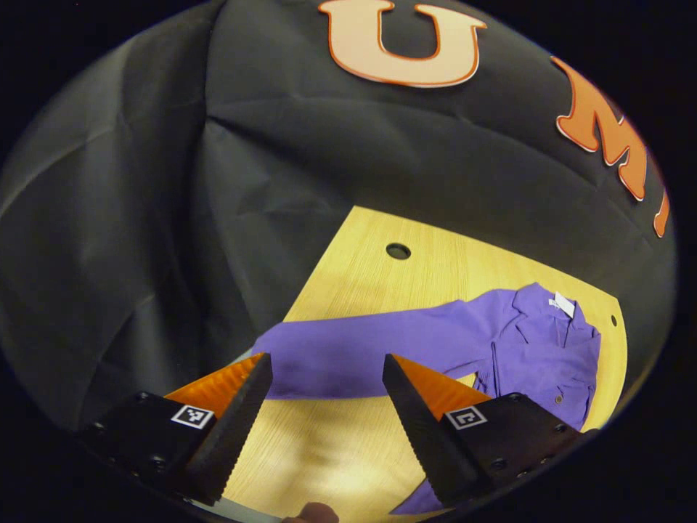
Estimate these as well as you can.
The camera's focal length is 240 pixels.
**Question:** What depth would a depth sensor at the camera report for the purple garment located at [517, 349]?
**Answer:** 12.4 inches

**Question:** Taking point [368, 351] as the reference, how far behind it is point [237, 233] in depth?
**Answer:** 16.3 inches

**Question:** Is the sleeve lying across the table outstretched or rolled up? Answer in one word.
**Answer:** Outstretched

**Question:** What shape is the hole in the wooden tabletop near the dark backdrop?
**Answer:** The hole is round.

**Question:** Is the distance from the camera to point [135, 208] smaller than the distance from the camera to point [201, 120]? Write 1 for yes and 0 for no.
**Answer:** 1

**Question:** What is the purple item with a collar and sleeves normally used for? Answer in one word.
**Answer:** Wearing

